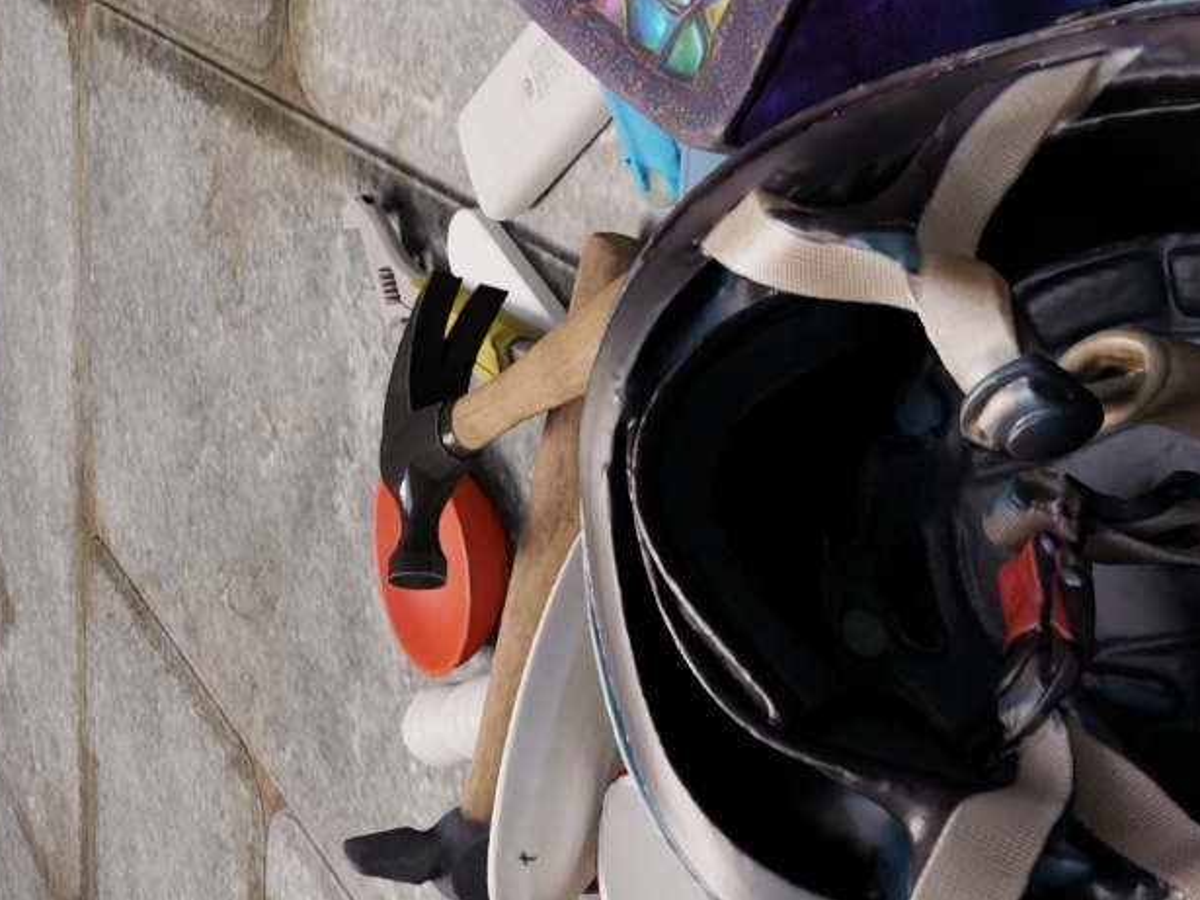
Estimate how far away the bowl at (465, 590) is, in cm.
95.7
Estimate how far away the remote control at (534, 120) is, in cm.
83.1
